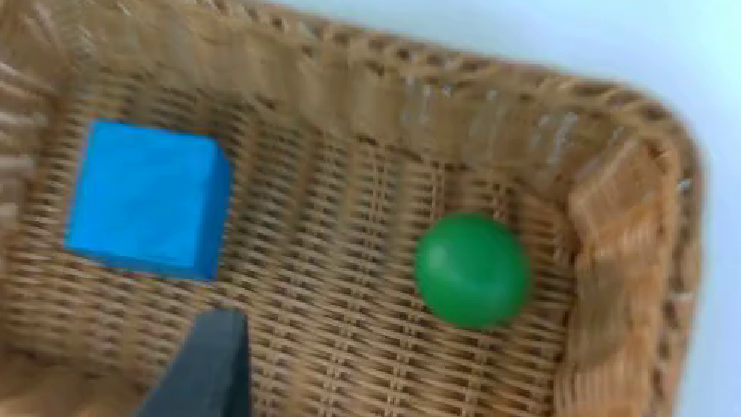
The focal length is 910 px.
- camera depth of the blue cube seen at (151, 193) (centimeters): 33.2
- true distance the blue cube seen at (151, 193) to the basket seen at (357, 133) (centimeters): 10.0
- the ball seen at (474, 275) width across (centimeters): 4.3
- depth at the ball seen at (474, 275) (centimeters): 34.2
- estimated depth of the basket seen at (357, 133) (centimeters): 38.9
